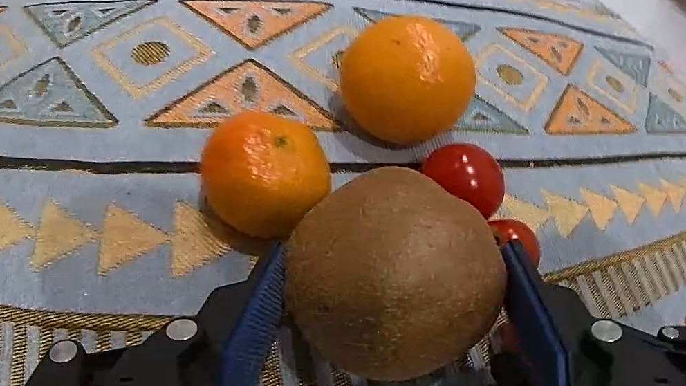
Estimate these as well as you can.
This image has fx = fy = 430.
As the image shows it, is the mandarin left or right of the large orange at x=407, y=79?
Options: right | left
Answer:
left
If you use the mandarin as a reference, is the kiwi on the left or the right in the photo?
Options: left | right
Answer:
right
Within the camera frame, is the large orange at x=407, y=79 situated up or down from the kiwi?
Options: up | down
Answer:
up
Relative to the camera, is the large orange at x=407, y=79 closer or farther than the kiwi?
Options: closer | farther
Answer:
farther
